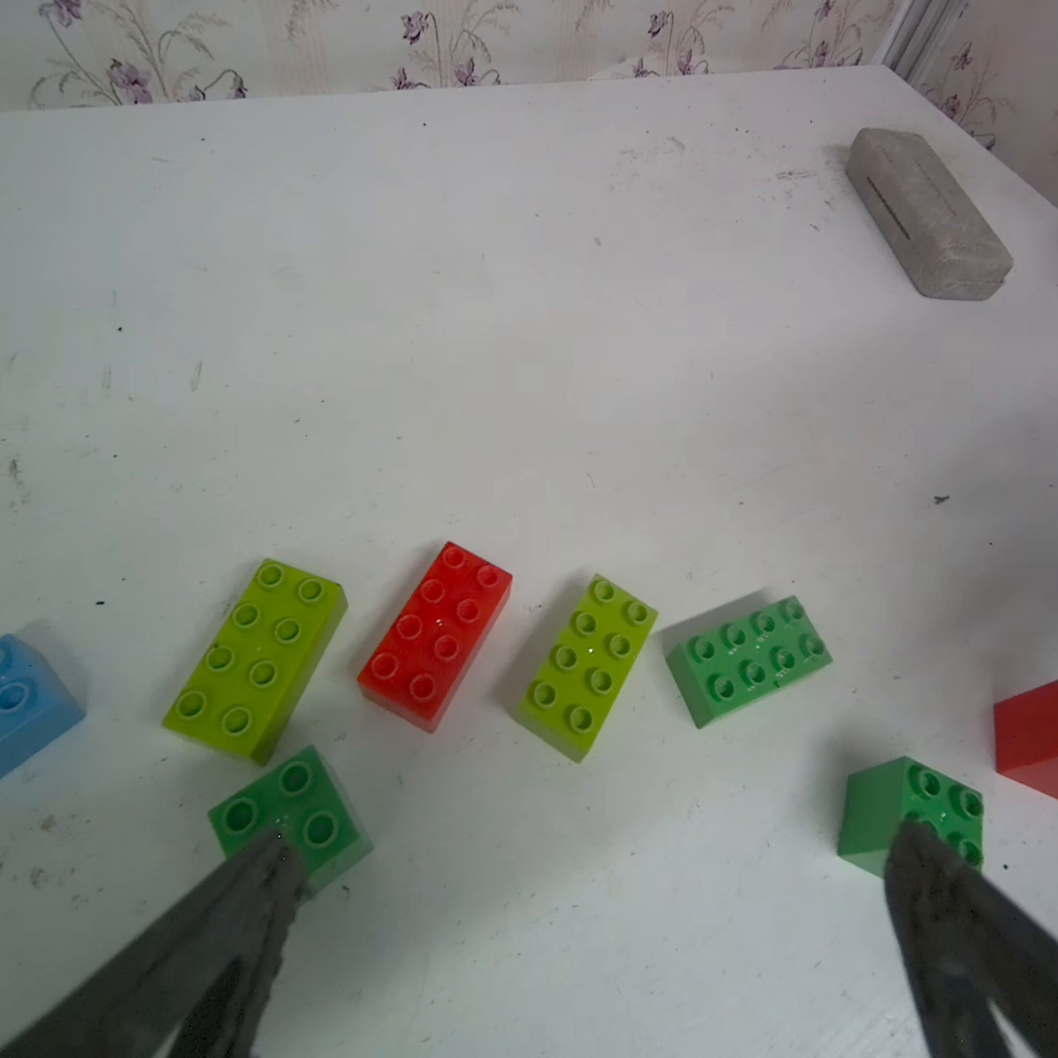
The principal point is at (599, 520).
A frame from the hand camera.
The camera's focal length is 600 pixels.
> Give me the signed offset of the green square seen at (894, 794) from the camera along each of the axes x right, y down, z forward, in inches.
(4.4, 3.8, 8.7)
